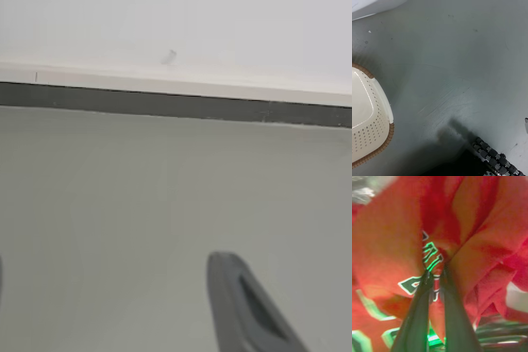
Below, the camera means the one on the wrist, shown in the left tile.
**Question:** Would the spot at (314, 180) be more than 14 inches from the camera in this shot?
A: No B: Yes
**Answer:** B

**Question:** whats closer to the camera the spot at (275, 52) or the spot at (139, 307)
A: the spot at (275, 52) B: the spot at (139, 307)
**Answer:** B

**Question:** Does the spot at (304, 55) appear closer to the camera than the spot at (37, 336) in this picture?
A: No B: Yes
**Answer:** A

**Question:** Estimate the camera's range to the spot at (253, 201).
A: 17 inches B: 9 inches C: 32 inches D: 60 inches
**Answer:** C

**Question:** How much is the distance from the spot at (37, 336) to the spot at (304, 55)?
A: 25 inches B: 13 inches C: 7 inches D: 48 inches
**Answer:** A

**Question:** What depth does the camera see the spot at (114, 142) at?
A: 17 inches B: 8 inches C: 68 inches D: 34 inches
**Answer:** D

